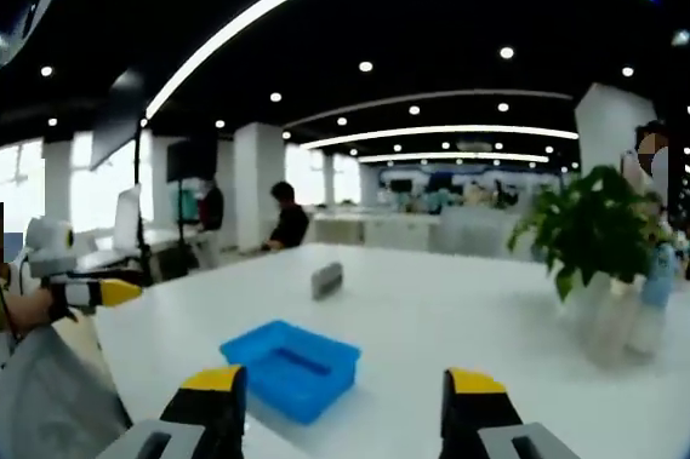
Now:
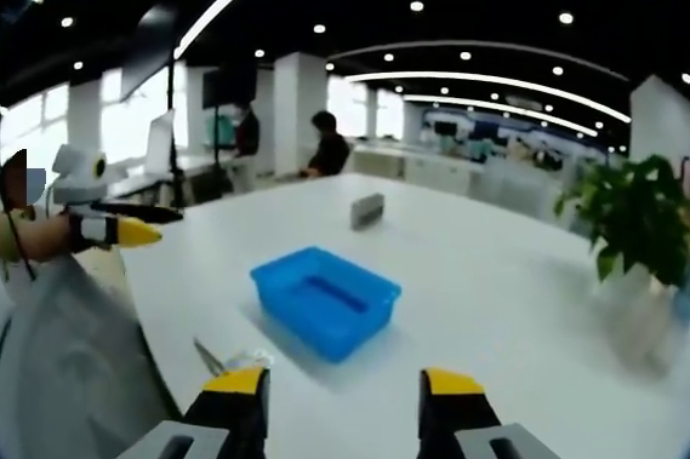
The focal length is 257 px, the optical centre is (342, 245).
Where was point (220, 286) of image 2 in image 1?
[191, 361]
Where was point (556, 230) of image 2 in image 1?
[517, 265]
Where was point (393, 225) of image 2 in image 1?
[353, 292]
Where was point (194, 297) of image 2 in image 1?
[168, 371]
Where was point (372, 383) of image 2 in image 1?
[343, 439]
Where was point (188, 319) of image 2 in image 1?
[164, 391]
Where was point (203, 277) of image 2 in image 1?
[175, 353]
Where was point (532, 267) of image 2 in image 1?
[495, 306]
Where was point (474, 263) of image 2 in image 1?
[435, 315]
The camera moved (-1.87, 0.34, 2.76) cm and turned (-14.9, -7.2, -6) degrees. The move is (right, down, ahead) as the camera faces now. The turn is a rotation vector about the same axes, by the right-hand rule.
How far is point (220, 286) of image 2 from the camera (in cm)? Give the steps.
In image 1: (191, 361)
Lens distortion: too large to triangulate
Estimated depth ≈ 38.3 cm
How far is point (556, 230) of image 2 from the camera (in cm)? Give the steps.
In image 1: (517, 265)
Lens distortion: too large to triangulate
Estimated depth ≈ 72.0 cm
